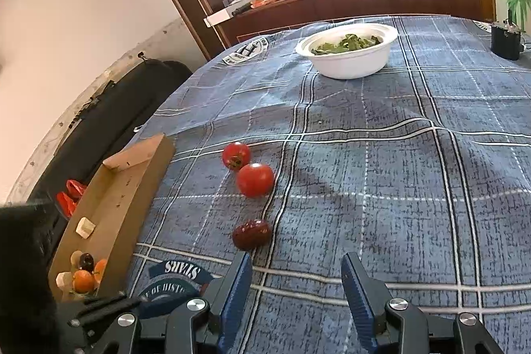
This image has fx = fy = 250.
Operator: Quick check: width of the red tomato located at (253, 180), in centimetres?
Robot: 4 cm.
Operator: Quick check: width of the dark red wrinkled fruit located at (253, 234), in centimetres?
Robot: 2 cm.
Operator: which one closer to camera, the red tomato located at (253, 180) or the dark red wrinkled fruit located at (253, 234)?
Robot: The dark red wrinkled fruit.
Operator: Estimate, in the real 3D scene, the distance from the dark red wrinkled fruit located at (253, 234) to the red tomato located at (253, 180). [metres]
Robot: 0.05 m.
